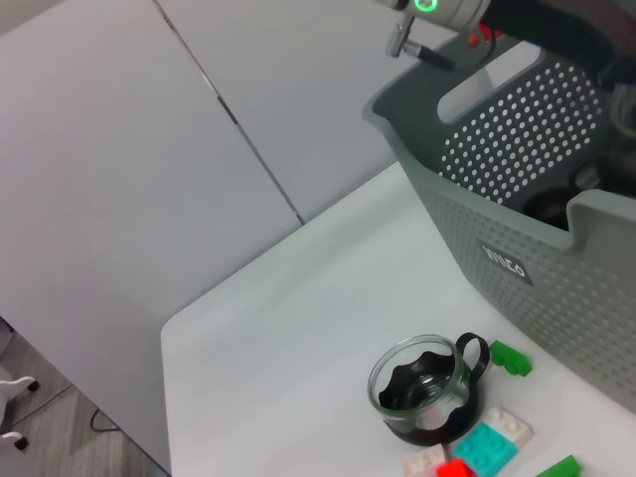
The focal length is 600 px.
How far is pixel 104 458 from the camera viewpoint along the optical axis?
6.127 feet

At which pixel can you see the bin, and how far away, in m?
(556, 269), 0.327 m

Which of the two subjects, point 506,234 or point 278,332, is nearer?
point 506,234

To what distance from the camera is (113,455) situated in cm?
184.8

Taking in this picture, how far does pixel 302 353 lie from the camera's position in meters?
0.610

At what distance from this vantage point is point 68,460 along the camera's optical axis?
1981 millimetres

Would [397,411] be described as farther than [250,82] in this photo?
No

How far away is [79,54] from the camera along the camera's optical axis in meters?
0.685

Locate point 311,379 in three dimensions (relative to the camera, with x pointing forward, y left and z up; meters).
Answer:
(0.569, 0.012, -0.129)

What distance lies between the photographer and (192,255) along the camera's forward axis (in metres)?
0.814

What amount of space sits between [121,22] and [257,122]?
0.195 metres

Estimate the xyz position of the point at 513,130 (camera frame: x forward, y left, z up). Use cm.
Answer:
(55.4, -17.3, 10.2)

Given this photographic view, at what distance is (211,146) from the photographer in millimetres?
770

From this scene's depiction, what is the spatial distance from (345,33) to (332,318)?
1.251 feet

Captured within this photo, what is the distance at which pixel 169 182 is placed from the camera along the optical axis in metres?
0.768

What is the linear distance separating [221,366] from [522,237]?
43.2cm

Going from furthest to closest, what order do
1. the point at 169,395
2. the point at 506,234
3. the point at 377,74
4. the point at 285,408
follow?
the point at 377,74, the point at 169,395, the point at 285,408, the point at 506,234

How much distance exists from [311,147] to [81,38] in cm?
30.5
